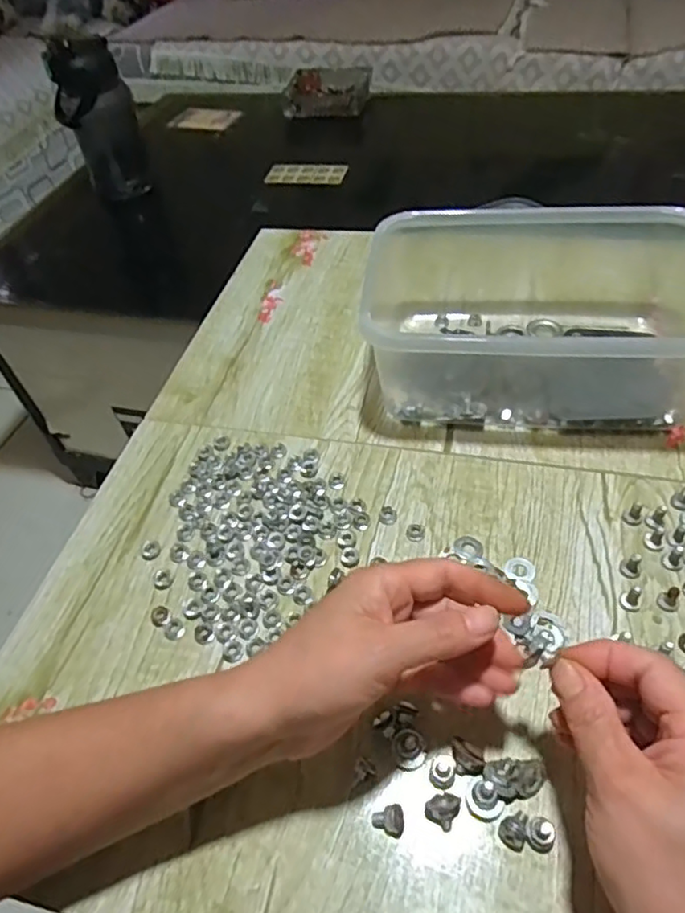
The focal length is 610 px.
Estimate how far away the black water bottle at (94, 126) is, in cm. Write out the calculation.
Edge pixels: (78, 39), (117, 202)
Actual size ≈ 25.5 cm
Size in the image = √((117 − 78)² + (202 − 39)²) = 168 px
Distance from the camera = focal length × actual size ÷ size in the image = 610 × 25.5 ÷ 168 = 92.6 cm
